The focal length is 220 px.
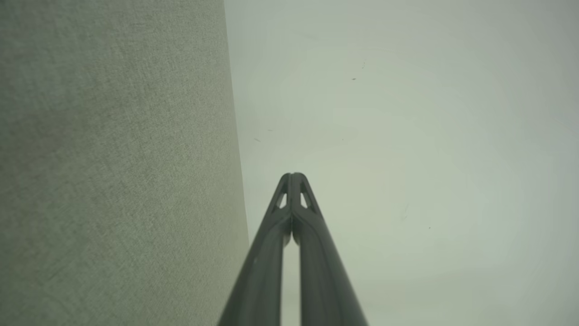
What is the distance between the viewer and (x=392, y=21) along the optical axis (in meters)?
0.441

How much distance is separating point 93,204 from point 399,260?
3.006 feet

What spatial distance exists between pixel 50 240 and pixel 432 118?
65.1 centimetres

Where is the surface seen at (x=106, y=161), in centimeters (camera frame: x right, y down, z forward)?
(-9.9, 0.3, 11.7)

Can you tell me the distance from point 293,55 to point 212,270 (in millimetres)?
442

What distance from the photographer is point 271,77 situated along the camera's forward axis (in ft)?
1.694

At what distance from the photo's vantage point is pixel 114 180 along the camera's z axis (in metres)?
0.124

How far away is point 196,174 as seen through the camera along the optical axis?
0.226 meters

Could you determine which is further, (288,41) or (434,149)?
(434,149)

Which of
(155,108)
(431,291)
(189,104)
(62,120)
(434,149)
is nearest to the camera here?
(62,120)

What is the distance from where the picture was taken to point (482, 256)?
2.436 ft

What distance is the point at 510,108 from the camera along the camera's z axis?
498 millimetres

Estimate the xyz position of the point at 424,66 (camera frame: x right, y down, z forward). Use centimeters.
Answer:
(30.3, -19.8, 47.4)

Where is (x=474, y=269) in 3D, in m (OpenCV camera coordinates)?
(0.689, 0.415, 0.773)

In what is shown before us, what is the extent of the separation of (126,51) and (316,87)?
44.2 cm

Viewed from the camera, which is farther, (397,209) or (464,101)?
(397,209)

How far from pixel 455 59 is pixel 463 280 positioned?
2.694 feet

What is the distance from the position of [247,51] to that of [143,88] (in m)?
0.400

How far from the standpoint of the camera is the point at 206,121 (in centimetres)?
24.1

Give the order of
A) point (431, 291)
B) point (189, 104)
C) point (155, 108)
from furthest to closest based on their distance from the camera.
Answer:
point (431, 291) → point (189, 104) → point (155, 108)

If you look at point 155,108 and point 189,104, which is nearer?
point 155,108

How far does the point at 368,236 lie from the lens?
764 mm

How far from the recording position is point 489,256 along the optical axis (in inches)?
28.96
